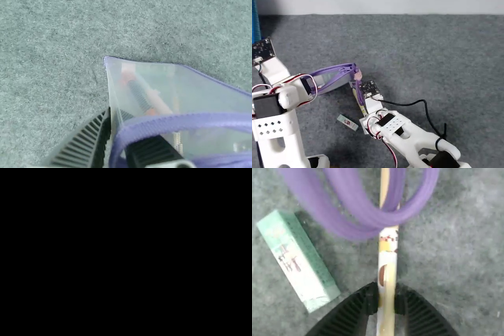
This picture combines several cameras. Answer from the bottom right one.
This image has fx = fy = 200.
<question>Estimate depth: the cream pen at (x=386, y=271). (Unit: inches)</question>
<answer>About 4.6 in from the camera.</answer>
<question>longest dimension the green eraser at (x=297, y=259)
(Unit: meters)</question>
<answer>Looks like 0.061 m.</answer>
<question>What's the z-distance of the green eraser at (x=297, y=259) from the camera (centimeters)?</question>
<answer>Estimated at 11.4 cm.</answer>
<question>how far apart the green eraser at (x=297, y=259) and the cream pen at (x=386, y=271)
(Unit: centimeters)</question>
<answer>My estimate is 5.1 cm.</answer>
